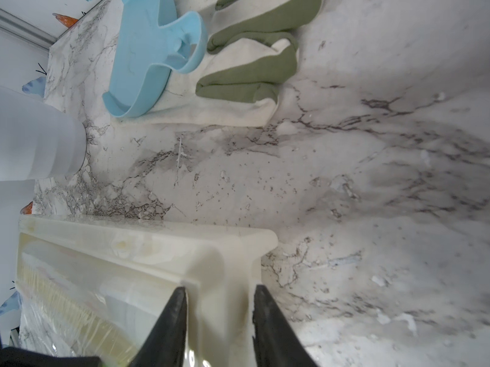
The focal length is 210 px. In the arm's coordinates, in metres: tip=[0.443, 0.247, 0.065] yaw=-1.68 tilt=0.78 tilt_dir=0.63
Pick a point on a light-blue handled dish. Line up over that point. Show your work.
Light-blue handled dish: at (156, 49)
Where the gripper would land: (216, 299)
Error right in the image ~ -0.115 m
Error up in the image ~ 0.194 m
Image right, in the arm's axes = (cos(yaw), sin(yaw)) = (cos(-1.68), sin(-1.68)) = (-0.109, -0.994)
Image up, in the arm's axes = (-sin(yaw), cos(yaw)) = (0.994, -0.109)
Move = error right * image right + error up * image up = -0.115 * (-0.109, -0.994) + 0.194 * (0.994, -0.109) = (0.205, 0.093) m
Goal = tip + move = (0.443, 0.247) + (0.205, 0.093) = (0.648, 0.340) m
Length of the move = sqrt(0.205**2 + 0.093**2) = 0.225 m
Already lined up (within 0.02 m)? 0.225 >= 0.02, so no
